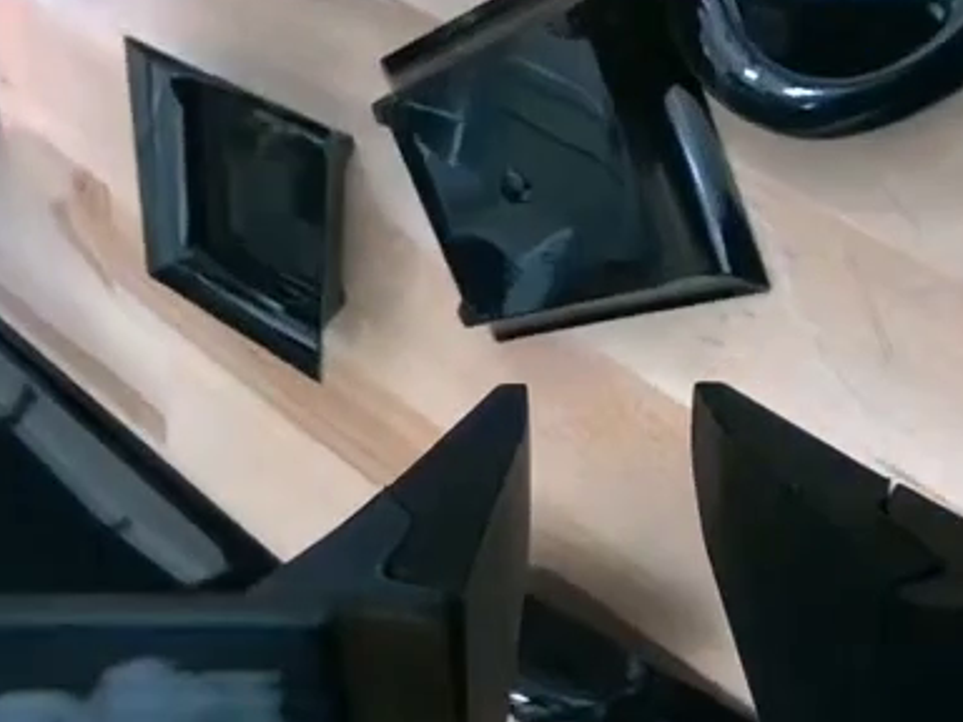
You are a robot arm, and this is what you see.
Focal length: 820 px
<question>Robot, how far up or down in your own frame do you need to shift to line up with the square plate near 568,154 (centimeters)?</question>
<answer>up: 2.8</answer>
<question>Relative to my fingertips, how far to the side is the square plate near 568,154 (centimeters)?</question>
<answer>left: 0.8</answer>
